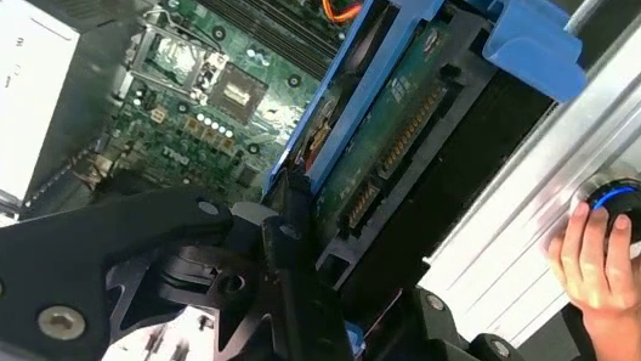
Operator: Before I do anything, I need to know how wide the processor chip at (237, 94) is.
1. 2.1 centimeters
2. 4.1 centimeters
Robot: 2.
